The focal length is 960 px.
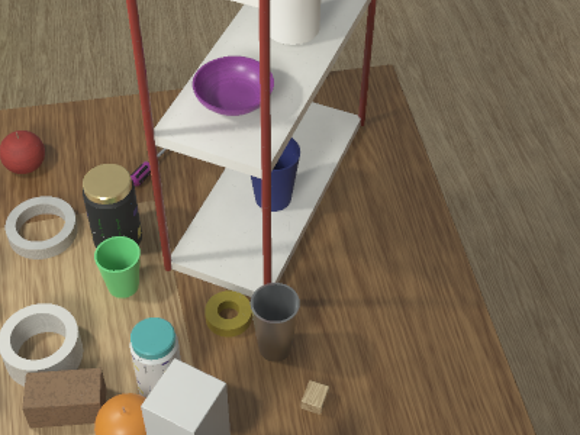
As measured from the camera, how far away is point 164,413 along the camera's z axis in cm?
106.7

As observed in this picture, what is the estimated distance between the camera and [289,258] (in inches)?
57.05

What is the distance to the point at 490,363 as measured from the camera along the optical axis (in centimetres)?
134.6

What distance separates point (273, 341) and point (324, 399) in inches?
4.00

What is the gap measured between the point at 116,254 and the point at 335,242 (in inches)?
13.16

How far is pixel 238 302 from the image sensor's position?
4.538 feet

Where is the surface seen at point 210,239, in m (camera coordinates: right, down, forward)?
(-0.121, 0.034, 1.458)

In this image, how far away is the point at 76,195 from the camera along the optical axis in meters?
1.537

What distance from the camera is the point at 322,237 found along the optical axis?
148.7cm

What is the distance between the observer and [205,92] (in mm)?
1265

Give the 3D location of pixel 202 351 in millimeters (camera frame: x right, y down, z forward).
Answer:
(-124, 188, 1352)

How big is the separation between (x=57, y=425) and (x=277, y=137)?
481mm

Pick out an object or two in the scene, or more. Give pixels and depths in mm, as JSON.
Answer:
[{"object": "jar", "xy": [110, 203], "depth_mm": 1362}]

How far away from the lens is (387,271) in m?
1.445
